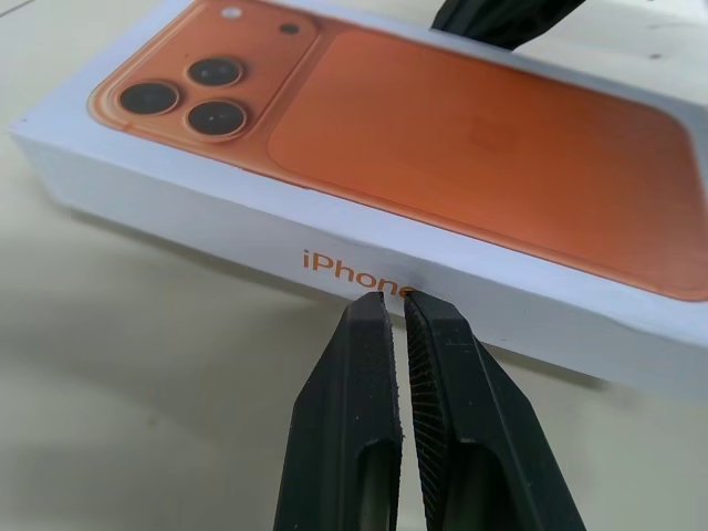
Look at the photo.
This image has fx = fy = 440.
Any lid in view?
Yes.

What is the depth value of the spot at pixel (492,342), in centimeters?
10.5

